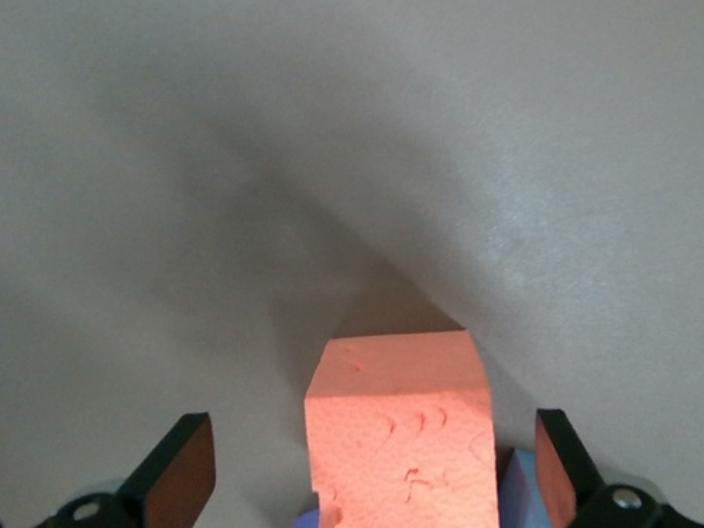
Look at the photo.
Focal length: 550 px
Scanning the picture left to right like English text, which would you reach first, the purple block at 524,503 or the orange block at 401,432?
(1) the purple block (2) the orange block
(2)
Sliding the purple block at 524,503 straight sideways in the image until it meets the orange block at 401,432, which direction would it travel: right or left?
(1) left (2) right
(1)
